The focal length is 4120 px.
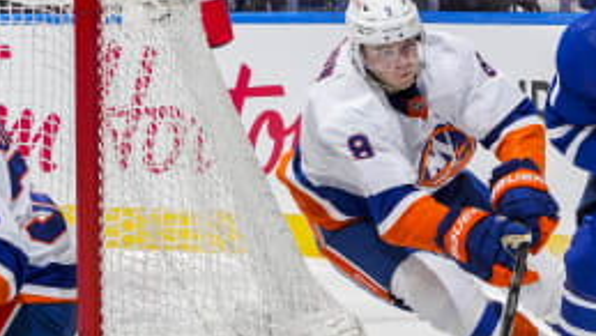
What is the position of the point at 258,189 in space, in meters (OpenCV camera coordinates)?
(-0.07, 0.04, 7.75)

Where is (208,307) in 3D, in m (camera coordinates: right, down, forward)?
(-0.16, 0.25, 7.52)

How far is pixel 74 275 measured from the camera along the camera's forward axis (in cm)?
789

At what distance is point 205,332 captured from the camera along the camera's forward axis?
753cm

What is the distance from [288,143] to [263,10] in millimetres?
742

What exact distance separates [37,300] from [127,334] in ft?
1.11

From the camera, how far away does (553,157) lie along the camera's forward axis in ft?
41.0

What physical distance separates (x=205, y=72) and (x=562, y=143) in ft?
2.24

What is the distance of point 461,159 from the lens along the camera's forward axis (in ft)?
27.1

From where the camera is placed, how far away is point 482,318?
8082 millimetres

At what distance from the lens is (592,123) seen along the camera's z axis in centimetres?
765

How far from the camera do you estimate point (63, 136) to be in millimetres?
8996

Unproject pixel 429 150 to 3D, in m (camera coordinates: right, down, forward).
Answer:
(0.26, -0.03, 8.16)

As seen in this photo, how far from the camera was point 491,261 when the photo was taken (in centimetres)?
763

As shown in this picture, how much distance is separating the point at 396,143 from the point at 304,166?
1.38 ft

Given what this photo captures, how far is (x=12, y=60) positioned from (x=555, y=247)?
4094 mm

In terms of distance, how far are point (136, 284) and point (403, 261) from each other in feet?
2.52

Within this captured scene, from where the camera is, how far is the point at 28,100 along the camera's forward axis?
8956mm
